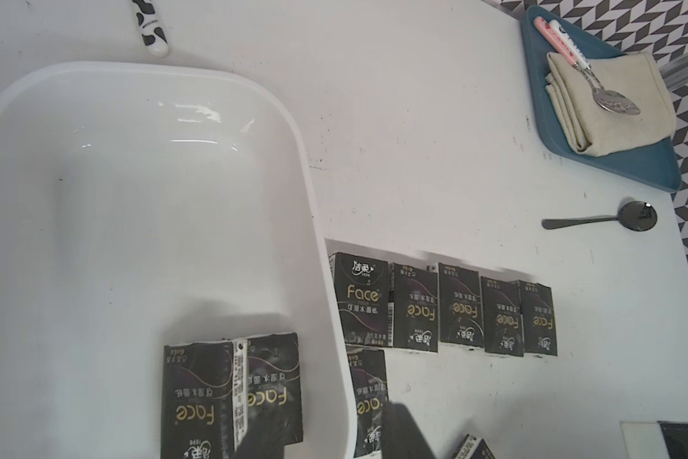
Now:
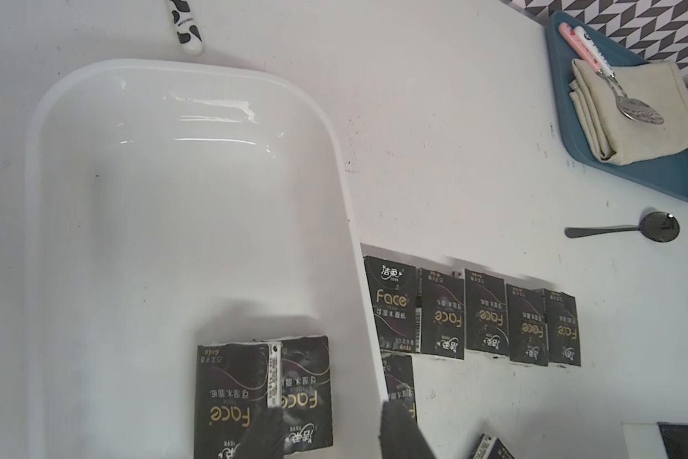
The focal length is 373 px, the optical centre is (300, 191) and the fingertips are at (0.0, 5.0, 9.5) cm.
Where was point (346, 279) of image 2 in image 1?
[312, 277]
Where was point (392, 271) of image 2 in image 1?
[363, 266]
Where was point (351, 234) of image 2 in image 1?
[316, 232]
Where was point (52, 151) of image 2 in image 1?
[7, 155]
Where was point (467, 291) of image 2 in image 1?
[440, 285]
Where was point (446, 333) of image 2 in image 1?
[420, 326]
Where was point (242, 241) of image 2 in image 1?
[210, 241]
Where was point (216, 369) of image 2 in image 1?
[181, 369]
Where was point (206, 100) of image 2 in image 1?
[170, 101]
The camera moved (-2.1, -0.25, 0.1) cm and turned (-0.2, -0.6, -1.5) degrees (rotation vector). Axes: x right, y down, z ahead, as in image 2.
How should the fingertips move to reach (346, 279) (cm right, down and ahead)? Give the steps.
Same point in image 1: (312, 277)
Lens distortion: small
Without the rotation = (312, 277) rotated by (0.2, 0.6, 1.5) degrees = (314, 276)
Shift in x = 314 - 346 = -32 px
Pixels from centre = 314 - 300 = 14 px
Depth = (focal length × move right - pixels from centre × move ahead) / shift = (373 × (-2.1) - 14 × 0.1) / (-32) = (-783.3 - 1.4) / (-32) = -784.7 / (-32) = 24.5 cm
Right of the camera ≈ 3.0 cm
Down from the camera ≈ 5.4 cm
From the fingertips = (right, down, depth) - fingertips = (3.0, 5.4, 24.5) - (0.0, 5.0, 9.5) = (3.0, 0.4, 15.0) cm
Between the fingers? no
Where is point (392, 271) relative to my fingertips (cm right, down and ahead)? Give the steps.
Same point in image 1: (363, 266)
Lens distortion: small
Without the rotation = (363, 266) rotated by (0.2, 0.6, 1.5) degrees = (365, 266)
Shift in x = 365 - 392 = -27 px
Pixels from centre = 365 - 300 = 65 px
Depth = (focal length × move right - pixels from centre × move ahead) / shift = (373 × (-2.1) - 65 × 0.1) / (-27) = (-783.3 - 6.5) / (-27) = -789.8 / (-27) = 29.3 cm
Right of the camera ≈ 7.1 cm
Down from the camera ≈ 5.8 cm
From the fingertips = (right, down, depth) - fingertips = (7.1, 5.8, 29.3) - (0.0, 5.0, 9.5) = (7.1, 0.8, 19.8) cm
Between the fingers? no
